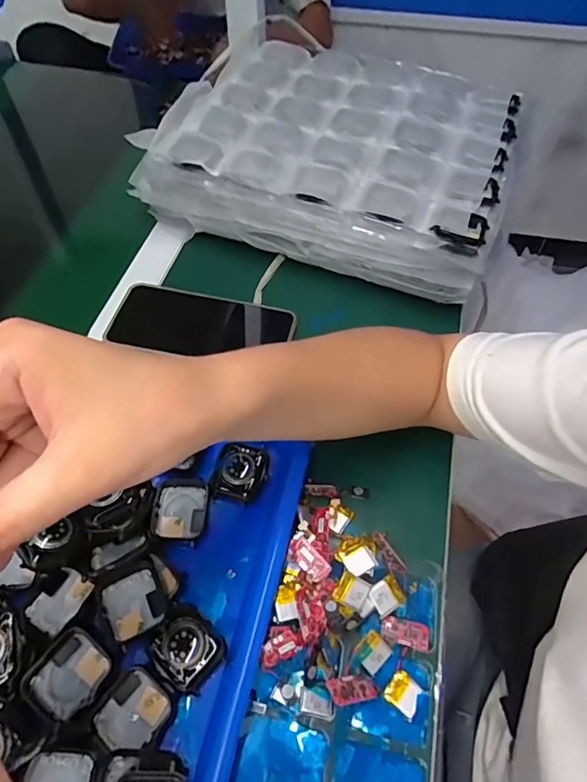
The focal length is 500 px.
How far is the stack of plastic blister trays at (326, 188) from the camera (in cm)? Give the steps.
Edge pixels: (129, 135), (492, 241)
Actual size: about 39.2 cm
Size in the image = sqrt((492 - 129)^2 + (241 - 135)^2) = 378 px
Depth = focal length * actual size / size in the image = 500 * 39.2 / 378 = 51.9 cm
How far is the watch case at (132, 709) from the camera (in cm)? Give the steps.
Edge pixels: (159, 685), (103, 742)
Actual size: about 4.4 cm
Size in the image = sqrt((159 - 103)^2 + (742 - 685)^2) = 80 px
Depth = focal length * actual size / size in the image = 500 * 4.4 / 80 = 27.5 cm
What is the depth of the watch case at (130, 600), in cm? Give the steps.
Edge pixels: (105, 617), (162, 589)
Actual size: about 3.8 cm
Size in the image = sqrt((162 - 105)^2 + (617 - 589)^2) = 64 px
Depth = focal length * actual size / size in the image = 500 * 3.8 / 64 = 29.7 cm
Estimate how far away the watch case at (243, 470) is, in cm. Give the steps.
Edge pixels: (247, 445), (233, 499)
Actual size: about 4.0 cm
Size in the image = sqrt((247 - 233)^2 + (499 - 445)^2) = 56 px
Depth = focal length * actual size / size in the image = 500 * 4.0 / 56 = 35.7 cm
